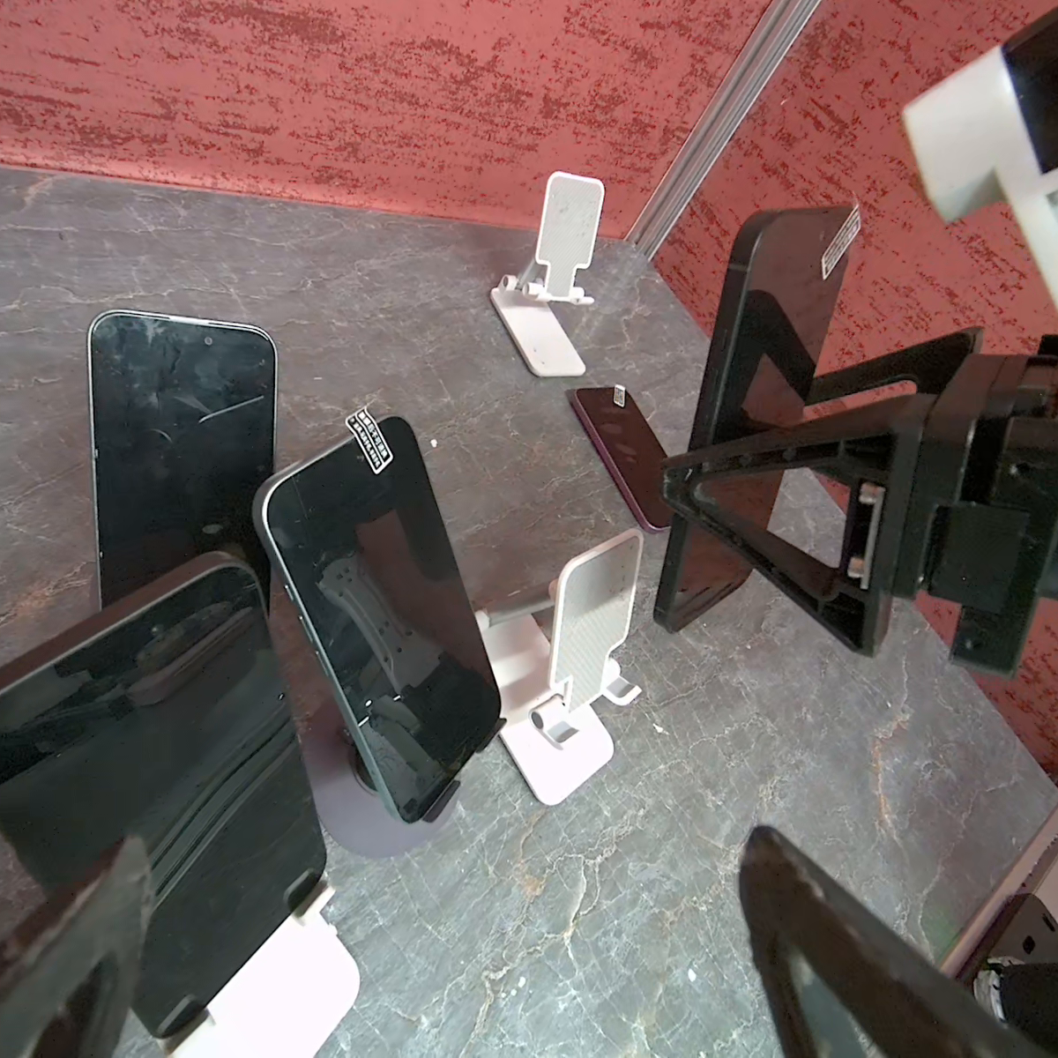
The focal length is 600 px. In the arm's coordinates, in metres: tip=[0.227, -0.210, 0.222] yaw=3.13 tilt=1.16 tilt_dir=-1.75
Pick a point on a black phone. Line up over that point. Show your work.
Black phone: at (349, 512)
Spot straight below the gripper: (258, 966)
Offset right in the image ≈ -0.008 m (measured in the arm's xy plane; from this camera angle, the point appears right of the landing spot)
Offset up in the image ≈ 0.116 m
Image right, in the arm's axes = (cos(yaw), sin(yaw)) = (cos(3.13), sin(3.13)) = (-1.000, 0.012)
Image up, in the arm's axes = (-sin(yaw), cos(yaw)) = (-0.012, -1.000)
Move = offset right · image right + offset up · image up = -0.008 · (-1.000, 0.012) + 0.116 · (-0.012, -1.000) = (0.007, -0.116) m
Goal = tip + move = (0.227, -0.210) + (0.007, -0.116) = (0.234, -0.326) m
Length of the move = √(0.007² + (-0.116)²) = 0.116 m
Already lined up (within 0.02 m)? 0.116 ≥ 0.02, so no
